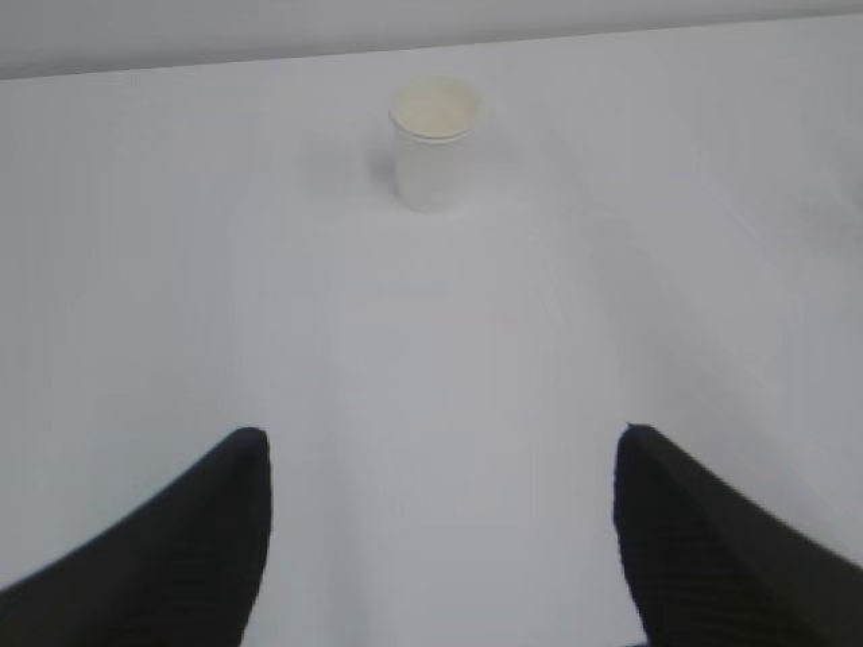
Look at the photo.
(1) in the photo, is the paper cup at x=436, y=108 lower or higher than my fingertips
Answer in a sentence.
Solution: The paper cup at x=436, y=108 is higher in the photo.
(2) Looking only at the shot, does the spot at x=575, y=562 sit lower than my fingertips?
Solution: Yes.
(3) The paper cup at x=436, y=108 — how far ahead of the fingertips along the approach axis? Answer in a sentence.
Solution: Depth-wise, along the approach, the paper cup at x=436, y=108 lies in front of the fingers by 42.6 centimeters.
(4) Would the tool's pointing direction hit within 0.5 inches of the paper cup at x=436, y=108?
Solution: No
